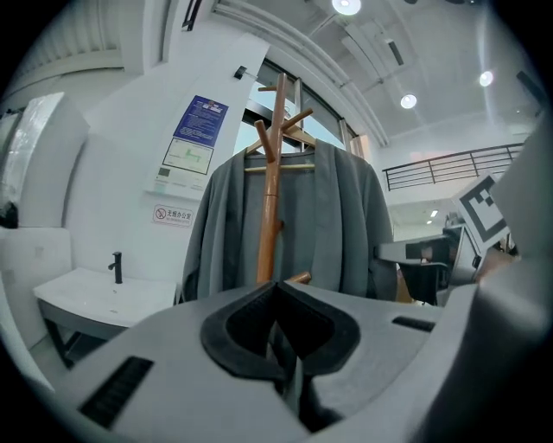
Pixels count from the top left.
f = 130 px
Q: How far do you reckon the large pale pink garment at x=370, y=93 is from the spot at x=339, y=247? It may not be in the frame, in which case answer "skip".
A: skip
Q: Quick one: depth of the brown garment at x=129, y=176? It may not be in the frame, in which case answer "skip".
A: skip
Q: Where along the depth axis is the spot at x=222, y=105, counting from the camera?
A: 33.1 inches
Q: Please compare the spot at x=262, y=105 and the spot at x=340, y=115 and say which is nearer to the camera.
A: the spot at x=262, y=105
